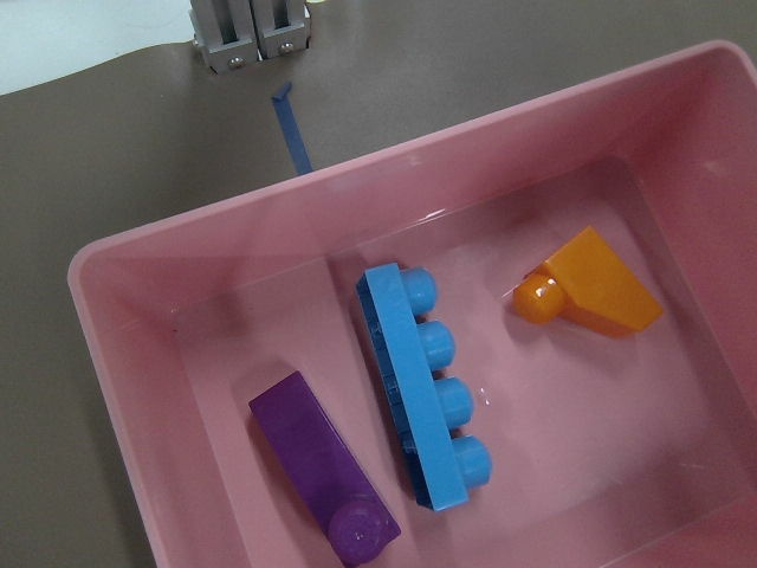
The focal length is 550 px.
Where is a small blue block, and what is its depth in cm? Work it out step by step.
Position in the image: (447, 466)
Endpoints: (390, 264), (461, 503)
Size in the image = √((461 − 390)² + (503 − 264)²) = 249 px
True size ≈ 12.8 cm
Distance = focal length × true size ÷ size in the image = 550 × 12.8 ÷ 249 = 28.3 cm
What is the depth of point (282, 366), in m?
0.315
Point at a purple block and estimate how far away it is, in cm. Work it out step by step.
Position in the image: (356, 521)
Endpoints: (297, 488), (350, 454)
Size in the image = √((350 − 297)² + (488 − 454)²) = 63 px
True size ≈ 3.0 cm
Distance = focal length × true size ÷ size in the image = 550 × 3.0 ÷ 63 = 26.2 cm
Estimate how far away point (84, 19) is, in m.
0.470
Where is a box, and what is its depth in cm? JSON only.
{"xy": [621, 440], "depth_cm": 32.3}
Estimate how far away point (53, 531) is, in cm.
28.7
